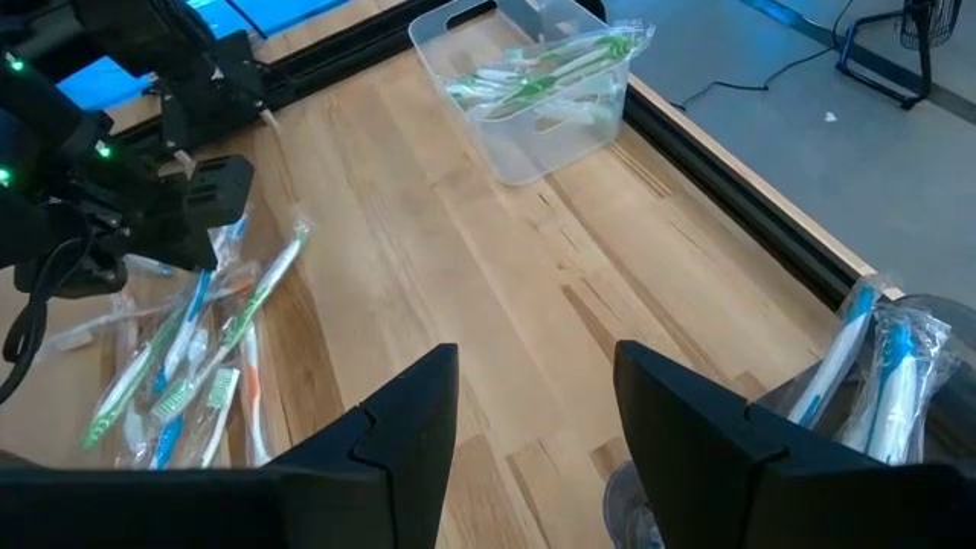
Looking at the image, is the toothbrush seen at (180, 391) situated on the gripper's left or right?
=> Left
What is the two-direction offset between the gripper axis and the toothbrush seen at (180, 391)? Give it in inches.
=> 10 in left; 6 in down
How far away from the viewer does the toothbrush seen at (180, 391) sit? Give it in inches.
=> 14 in
